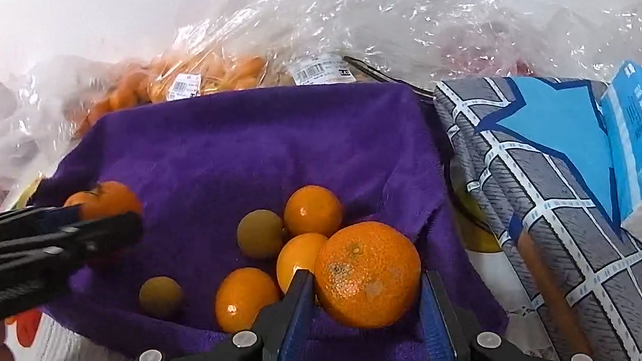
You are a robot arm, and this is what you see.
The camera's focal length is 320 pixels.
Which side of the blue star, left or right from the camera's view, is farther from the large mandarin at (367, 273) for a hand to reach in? right
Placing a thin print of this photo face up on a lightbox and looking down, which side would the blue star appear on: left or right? right
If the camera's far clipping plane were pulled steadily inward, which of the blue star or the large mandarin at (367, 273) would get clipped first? the blue star
